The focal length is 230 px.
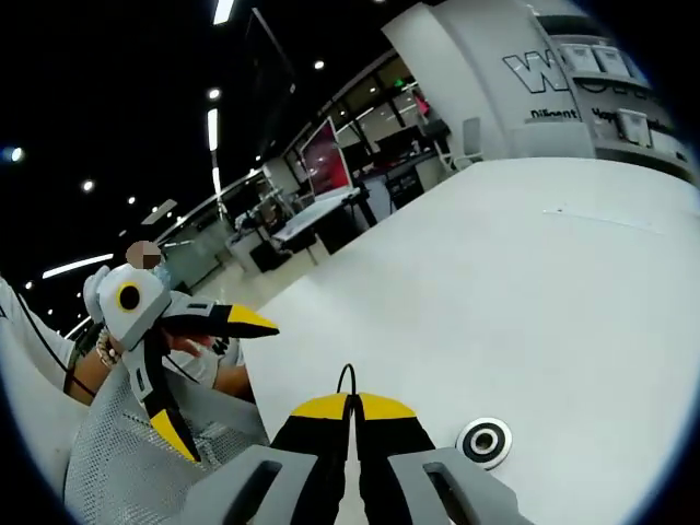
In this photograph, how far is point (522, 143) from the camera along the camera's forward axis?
1.21 meters

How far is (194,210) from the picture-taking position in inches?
156.04

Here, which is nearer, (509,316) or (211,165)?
(509,316)

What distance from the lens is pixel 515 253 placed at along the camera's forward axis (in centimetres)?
28.4

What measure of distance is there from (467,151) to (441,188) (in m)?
1.56

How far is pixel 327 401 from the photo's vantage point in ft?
0.29

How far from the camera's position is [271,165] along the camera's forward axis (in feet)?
14.41

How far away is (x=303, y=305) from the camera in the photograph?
44.4cm

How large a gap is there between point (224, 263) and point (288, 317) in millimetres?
4751

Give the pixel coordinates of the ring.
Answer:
(347, 380)

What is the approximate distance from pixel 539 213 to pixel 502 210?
0.09 meters

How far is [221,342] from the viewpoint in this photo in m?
0.58

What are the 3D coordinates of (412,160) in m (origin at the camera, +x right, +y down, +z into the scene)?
(0.567, -1.120, 1.925)

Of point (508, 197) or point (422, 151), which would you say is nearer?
point (508, 197)

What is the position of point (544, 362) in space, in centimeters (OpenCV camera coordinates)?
(17.2, 7.5, 14.4)

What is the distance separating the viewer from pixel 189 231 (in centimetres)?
405.1

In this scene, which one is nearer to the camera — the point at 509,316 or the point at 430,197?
the point at 509,316

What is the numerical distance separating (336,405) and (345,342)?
21.7cm
